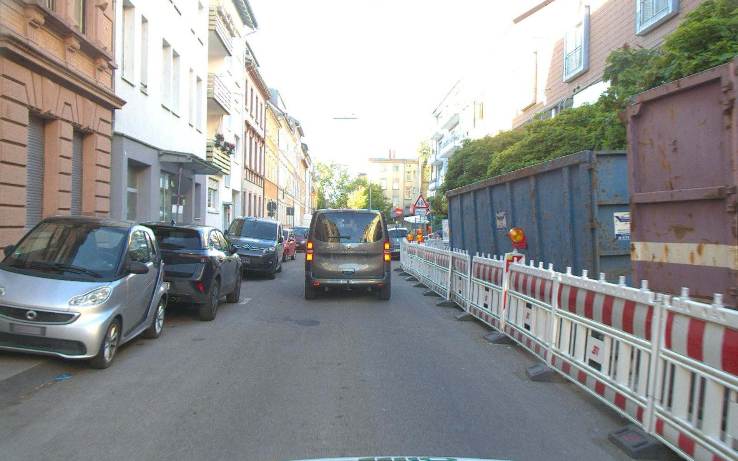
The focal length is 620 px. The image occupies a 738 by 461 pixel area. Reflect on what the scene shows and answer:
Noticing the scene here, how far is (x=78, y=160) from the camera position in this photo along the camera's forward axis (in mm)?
13595

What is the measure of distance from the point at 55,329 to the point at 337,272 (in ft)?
21.4

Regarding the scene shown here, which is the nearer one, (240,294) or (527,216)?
(527,216)

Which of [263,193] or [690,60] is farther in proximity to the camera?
[263,193]

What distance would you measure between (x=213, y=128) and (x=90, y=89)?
57.9 feet

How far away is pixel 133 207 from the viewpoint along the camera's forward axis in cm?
1743

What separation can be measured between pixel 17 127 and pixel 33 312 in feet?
17.1

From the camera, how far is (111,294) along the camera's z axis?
6.79 metres

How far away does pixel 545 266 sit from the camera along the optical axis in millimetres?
8352

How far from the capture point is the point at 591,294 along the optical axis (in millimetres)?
5896

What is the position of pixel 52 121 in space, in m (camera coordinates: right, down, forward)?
(-6.11, -1.90, 11.77)

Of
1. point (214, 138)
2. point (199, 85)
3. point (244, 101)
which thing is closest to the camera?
point (199, 85)

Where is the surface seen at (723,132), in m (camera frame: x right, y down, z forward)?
(2.46, -0.63, 4.39)

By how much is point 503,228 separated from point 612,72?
3.03 meters

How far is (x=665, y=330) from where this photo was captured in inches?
179

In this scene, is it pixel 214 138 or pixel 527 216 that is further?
pixel 214 138

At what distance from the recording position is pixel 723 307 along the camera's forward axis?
4.39 m

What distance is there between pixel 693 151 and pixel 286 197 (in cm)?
6291

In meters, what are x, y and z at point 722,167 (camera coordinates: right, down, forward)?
(2.48, -0.40, 4.42)

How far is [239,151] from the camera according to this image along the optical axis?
35.7m

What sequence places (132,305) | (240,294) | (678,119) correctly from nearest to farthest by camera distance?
(678,119), (132,305), (240,294)

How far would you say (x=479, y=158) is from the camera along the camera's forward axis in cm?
2353

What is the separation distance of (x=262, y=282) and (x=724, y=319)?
1529cm
